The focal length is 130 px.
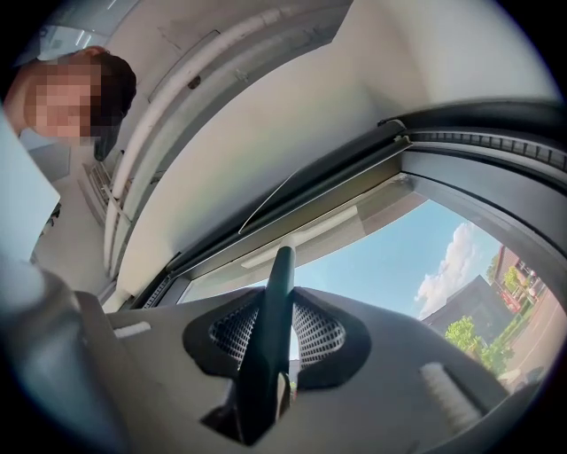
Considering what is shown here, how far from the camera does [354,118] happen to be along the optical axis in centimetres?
25.6

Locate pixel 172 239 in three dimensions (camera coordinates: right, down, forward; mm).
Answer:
(-458, 60, 467)

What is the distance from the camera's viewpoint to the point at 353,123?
263mm

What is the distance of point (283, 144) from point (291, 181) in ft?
0.424

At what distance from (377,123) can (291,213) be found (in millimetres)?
330

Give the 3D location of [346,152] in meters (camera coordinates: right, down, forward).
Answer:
(0.124, -0.141, 0.226)

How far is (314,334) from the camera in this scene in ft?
0.246

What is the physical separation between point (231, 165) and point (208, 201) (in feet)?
0.451

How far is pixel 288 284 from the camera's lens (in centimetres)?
10.6

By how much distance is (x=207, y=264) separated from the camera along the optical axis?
1.088 ft

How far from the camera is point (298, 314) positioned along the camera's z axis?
9.4 cm

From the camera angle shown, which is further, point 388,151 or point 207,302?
point 388,151

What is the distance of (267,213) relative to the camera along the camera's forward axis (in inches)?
9.60

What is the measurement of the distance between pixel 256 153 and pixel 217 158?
11.1 centimetres

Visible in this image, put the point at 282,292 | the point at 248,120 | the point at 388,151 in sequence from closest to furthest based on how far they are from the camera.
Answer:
1. the point at 282,292
2. the point at 388,151
3. the point at 248,120

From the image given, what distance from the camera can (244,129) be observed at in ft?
0.944

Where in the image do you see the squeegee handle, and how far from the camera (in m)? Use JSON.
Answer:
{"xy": [276, 329], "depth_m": 0.078}

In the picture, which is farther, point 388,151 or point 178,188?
point 178,188
